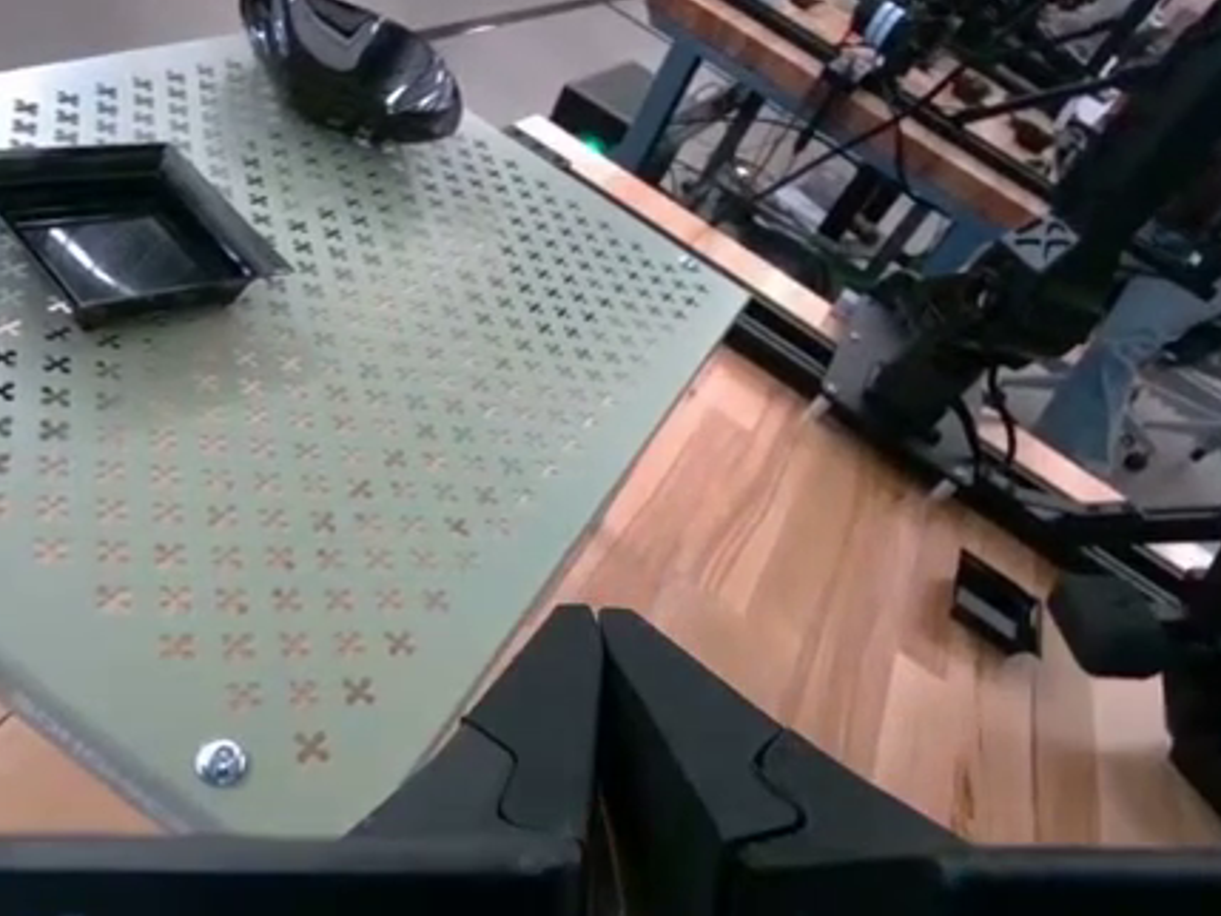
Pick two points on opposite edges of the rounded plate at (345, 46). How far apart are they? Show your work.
Actual span ≈ 8.4 cm
Edge pixels: (242, 26), (462, 114)
Span in pixels = √((462 − 242)² + (114 − 26)²) = 237 px
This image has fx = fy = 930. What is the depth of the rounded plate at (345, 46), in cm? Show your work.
Depth = focal length × actual span / span in pixels = 930 × 8.4 / 237 = 33.0 cm
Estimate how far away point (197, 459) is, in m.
0.207
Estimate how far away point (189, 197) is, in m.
0.255
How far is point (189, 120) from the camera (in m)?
0.300
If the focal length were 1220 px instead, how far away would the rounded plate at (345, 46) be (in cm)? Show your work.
Depth = focal length × actual span / span in pixels = 1220 × 8.4 / 237 = 43.2 cm
